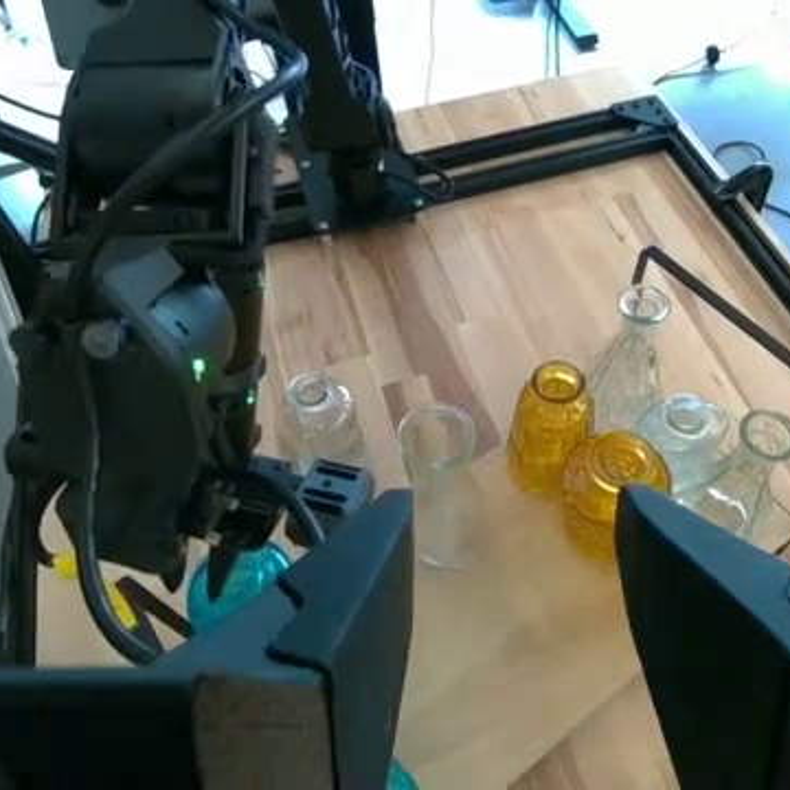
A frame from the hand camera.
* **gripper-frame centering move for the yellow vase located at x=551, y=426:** Right by 5.8 centimeters, then down by 13.8 centimeters
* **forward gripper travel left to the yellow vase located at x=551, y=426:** 35.7 centimeters
